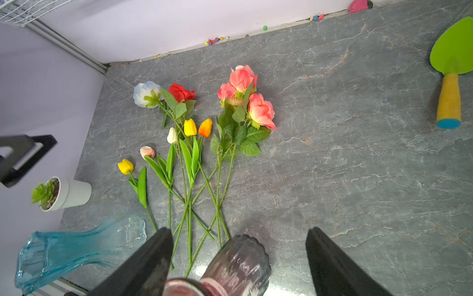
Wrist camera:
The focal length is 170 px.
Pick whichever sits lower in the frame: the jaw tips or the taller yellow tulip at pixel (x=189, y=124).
the jaw tips

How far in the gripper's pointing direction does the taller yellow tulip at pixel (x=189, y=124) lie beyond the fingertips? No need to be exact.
approx. 35cm

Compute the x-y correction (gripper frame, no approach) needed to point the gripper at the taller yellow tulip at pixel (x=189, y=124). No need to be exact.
13cm left, 7cm down

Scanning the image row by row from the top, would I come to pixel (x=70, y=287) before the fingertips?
no

